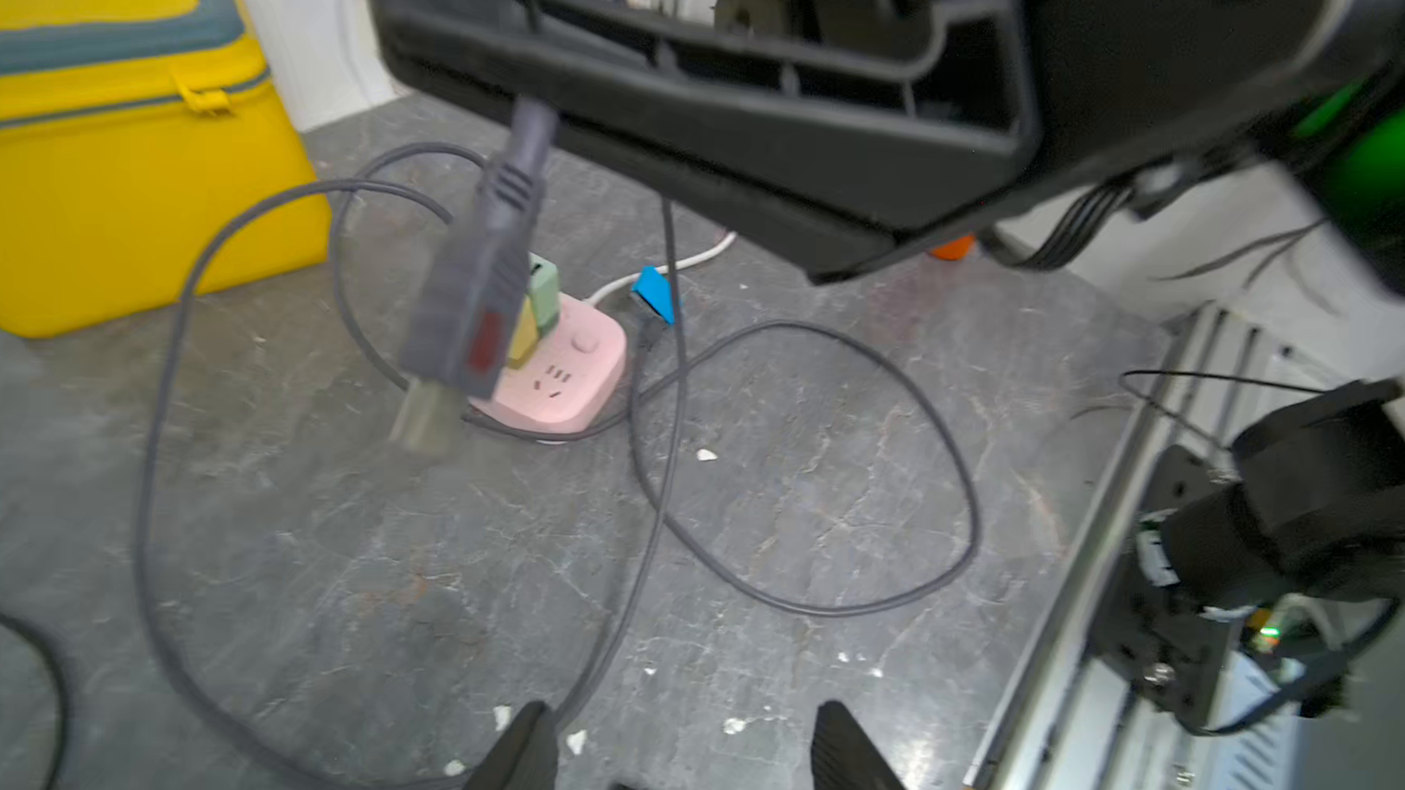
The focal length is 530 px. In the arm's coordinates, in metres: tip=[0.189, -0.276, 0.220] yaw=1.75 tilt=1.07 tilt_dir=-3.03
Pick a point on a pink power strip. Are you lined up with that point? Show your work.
Pink power strip: at (563, 376)
Going straight down, the gripper lands at: (624, 785)
Error right in the image ≈ -0.054 m
Error up in the image ≈ 0.215 m
Image right, in the arm's axes = (cos(yaw), sin(yaw)) = (cos(1.75), sin(1.75)) = (-0.178, 0.984)
Image up, in the arm's axes = (-sin(yaw), cos(yaw)) = (-0.984, -0.178)
Move = error right × image right + error up × image up = -0.054 × (-0.178, 0.984) + 0.215 × (-0.984, -0.178) = (-0.202, -0.091) m
Goal = tip + move = (0.189, -0.276) + (-0.202, -0.091) = (-0.013, -0.367) m
Length of the move = √((-0.202)² + (-0.091)²) = 0.222 m
Lined up (within 0.02 m)? 0.222 ≥ 0.02, so no
